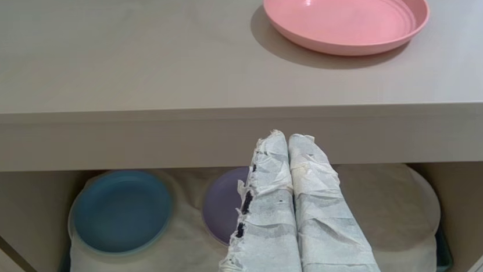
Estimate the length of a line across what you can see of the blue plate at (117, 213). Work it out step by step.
True size ≈ 19.0 cm
Edges: (80, 238), (164, 182)
Size in pixels = sqrt((164 - 80)^2 + (238 - 182)^2) = 101 px
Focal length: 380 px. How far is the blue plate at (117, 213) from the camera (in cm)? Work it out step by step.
Depth = focal length * true size / size in pixels = 380 * 19.0 / 101 = 71.5 cm
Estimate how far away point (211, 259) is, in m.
0.72
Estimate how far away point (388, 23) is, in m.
0.46
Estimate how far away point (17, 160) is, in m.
0.42
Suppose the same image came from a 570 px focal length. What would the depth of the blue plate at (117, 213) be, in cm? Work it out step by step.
Depth = focal length * true size / size in pixels = 570 * 19.0 / 101 = 107.2 cm
